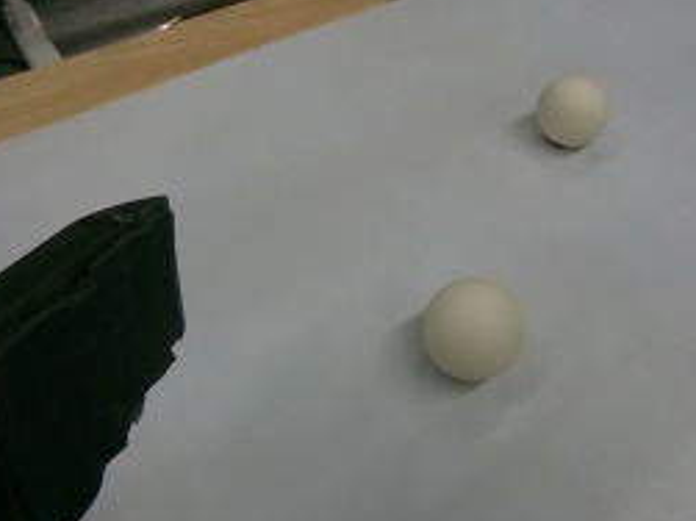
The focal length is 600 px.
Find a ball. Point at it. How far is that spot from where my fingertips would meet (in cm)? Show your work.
Where the fingertips would meet: pixel (470, 240), depth ≈ 11.4 cm
Ball: pixel (472, 317), depth ≈ 22.3 cm
Forward = object depth − fingertip depth = 22.3 − 11.4 = 10.9 cm
Right of the fingertips ≈ 1.0 cm
Down from the fingertips ≈ 3.6 cm
Total distance = √(forward² + right² + down²) = √(10.9² + 1.0² + 3.6²) = 11.5 cm
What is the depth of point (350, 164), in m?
0.330
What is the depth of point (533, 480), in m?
0.218
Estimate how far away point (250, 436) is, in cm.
22.4
